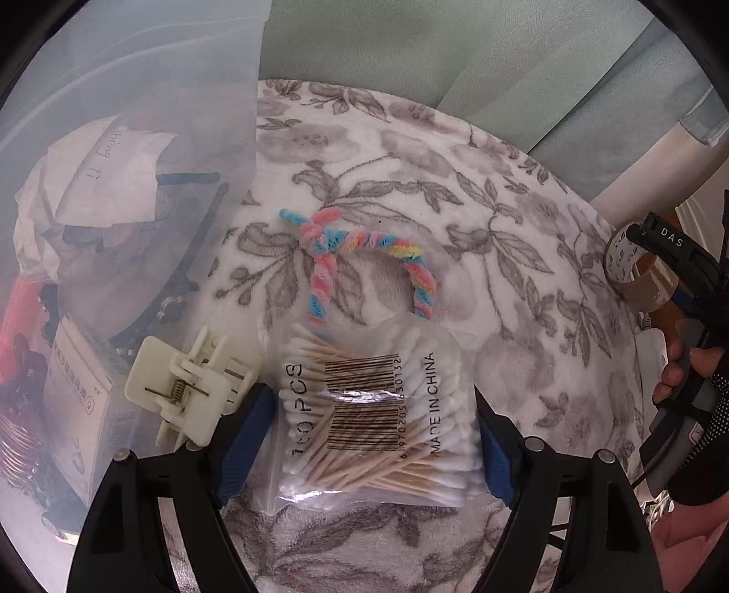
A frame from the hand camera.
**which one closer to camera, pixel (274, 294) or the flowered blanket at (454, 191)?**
Pixel (274, 294).

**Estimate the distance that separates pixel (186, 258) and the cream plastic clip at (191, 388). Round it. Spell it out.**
Seven centimetres.

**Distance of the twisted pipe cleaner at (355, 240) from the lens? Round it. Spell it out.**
Thirteen centimetres.

